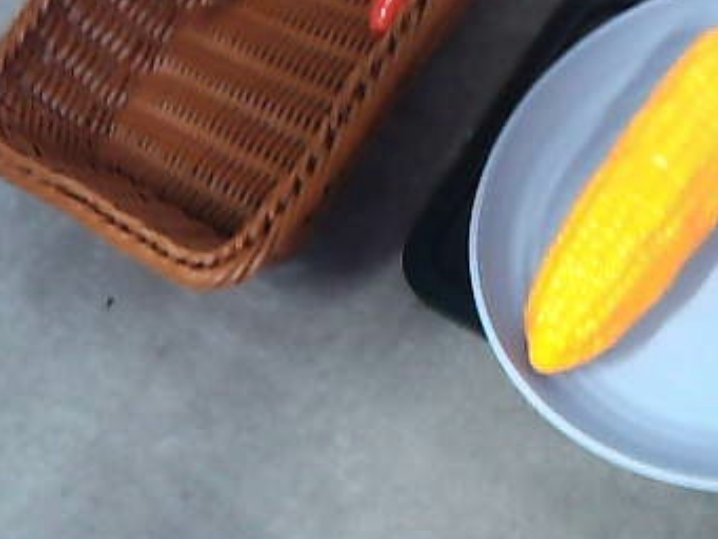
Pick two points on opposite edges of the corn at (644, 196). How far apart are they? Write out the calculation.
Physical size ≈ 4.4 cm
Edges: (601, 165), (703, 239)
Size in the image = √((703 − 601)² + (239 − 165)²) = 126 px
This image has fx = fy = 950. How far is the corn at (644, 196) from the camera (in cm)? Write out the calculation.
Depth = focal length × physical size ÷ size in the image = 950 × 4.4 ÷ 126 = 33.2 cm
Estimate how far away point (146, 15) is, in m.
0.473
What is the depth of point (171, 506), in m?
0.406
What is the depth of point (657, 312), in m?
0.352
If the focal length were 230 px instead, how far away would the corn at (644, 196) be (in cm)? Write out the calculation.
Depth = focal length × physical size ÷ size in the image = 230 × 4.4 ÷ 126 = 8.0 cm
